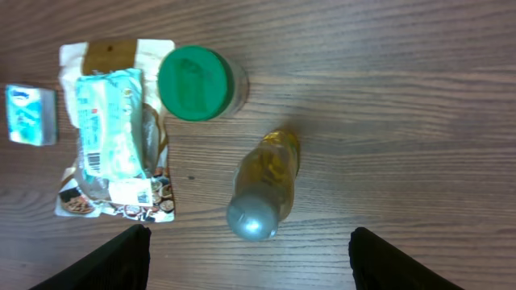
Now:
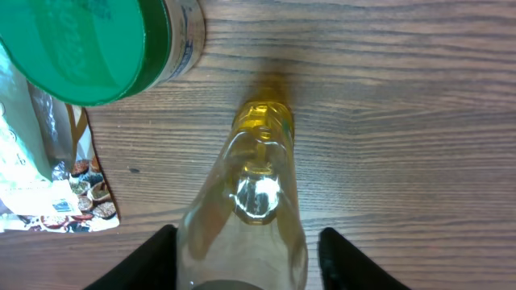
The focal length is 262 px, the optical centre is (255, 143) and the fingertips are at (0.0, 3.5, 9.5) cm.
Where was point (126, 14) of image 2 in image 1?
[219, 79]
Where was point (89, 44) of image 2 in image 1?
[198, 92]
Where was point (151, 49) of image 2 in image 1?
[227, 95]
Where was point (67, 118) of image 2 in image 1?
[157, 137]
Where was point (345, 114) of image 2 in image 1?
[333, 142]
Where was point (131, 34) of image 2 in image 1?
[219, 88]
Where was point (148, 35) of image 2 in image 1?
[227, 88]
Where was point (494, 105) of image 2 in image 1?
[429, 137]
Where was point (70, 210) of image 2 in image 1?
[146, 202]
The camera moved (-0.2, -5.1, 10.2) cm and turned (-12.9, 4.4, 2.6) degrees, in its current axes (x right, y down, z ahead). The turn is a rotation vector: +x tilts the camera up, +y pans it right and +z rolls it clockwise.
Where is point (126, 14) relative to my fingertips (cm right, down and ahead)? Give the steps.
Same point in image 1: (219, 79)
Lens distortion: small
Without the rotation = (219, 79) rotated by (12.9, -4.4, -2.6) degrees = (189, 13)
Disparity in x = 189 - 126 = 63 px
Pixels from centre = 189 - 255 = -66 px
Depth = (focal length · move right - pixels from centre · move ahead) / disparity = (262 · (-0.2) - (-66) · 10.2) / 63 = (-52.4 - (-673.2)) / 63 = 620.8 / 63 = 9.9 cm
Right of the camera = (x - centre x) · depth / focal length = (126 - 255) · 9.9 / 262 = -4.9 cm
Down from the camera = (y - centre y) · depth / focal length = (14 - 143) · 9.9 / 262 = -4.9 cm
Offset = (right, down, depth) - fingertips = (-4.9, -4.9, 9.9) - (0.0, 3.5, 9.5) = (-4.9, -8.4, 0.4) cm
Would closing now pinch that exact spot? no
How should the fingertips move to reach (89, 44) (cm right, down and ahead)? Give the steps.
Same point in image 1: (198, 92)
Lens distortion: small
Without the rotation = (198, 92) rotated by (12.9, -4.4, -2.6) degrees = (167, 28)
Disparity in x = 167 - 89 = 78 px
Pixels from centre = 167 - 255 = -88 px
Depth = (focal length · move right - pixels from centre · move ahead) / disparity = (262 · (-0.2) - (-88) · 10.2) / 78 = (-52.4 - (-897.6)) / 78 = 845.2 / 78 = 10.8 cm
Right of the camera = (x - centre x) · depth / focal length = (89 - 255) · 10.8 / 262 = -6.8 cm
Down from the camera = (y - centre y) · depth / focal length = (44 - 143) · 10.8 / 262 = -4.1 cm
Offset = (right, down, depth) - fingertips = (-6.8, -4.1, 10.8) - (0.0, 3.5, 9.5) = (-6.8, -7.6, 1.3) cm
Would closing now pinch that exact spot? no
